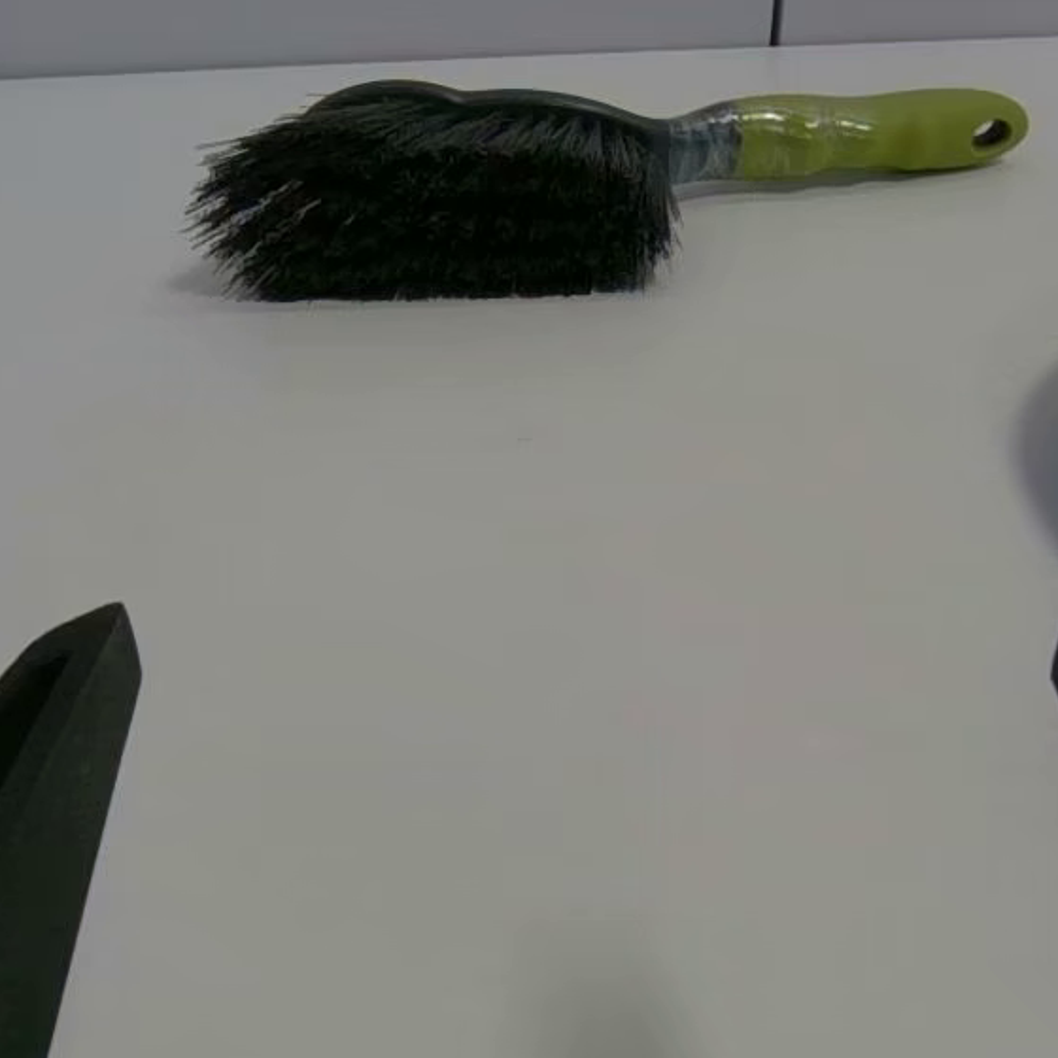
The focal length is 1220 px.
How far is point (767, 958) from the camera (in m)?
0.209
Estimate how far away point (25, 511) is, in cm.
32.1
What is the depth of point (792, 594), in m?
0.282
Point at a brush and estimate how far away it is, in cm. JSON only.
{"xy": [422, 191], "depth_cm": 37.8}
